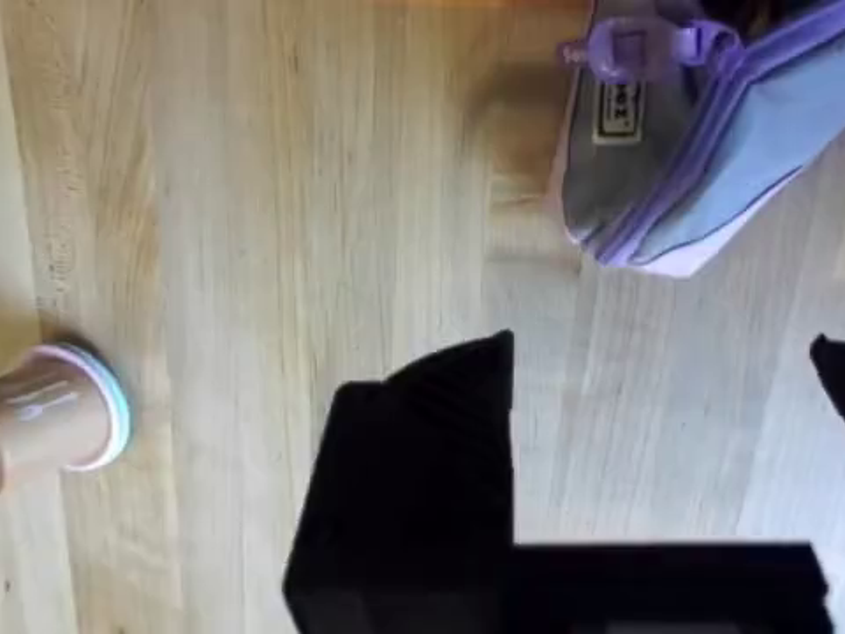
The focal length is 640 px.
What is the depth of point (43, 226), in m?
0.371
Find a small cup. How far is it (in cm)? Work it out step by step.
Location: (46, 409)
Edges: (22, 357), (52, 471)
Apparent size = sqrt((52 - 22)^2 + (471 - 357)^2) = 118 px
True size ≈ 7.0 cm
Distance = focal length * true size / apparent size = 640 * 7.0 / 118 = 38.0 cm
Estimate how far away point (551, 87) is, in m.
0.279
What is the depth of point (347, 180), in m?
0.314
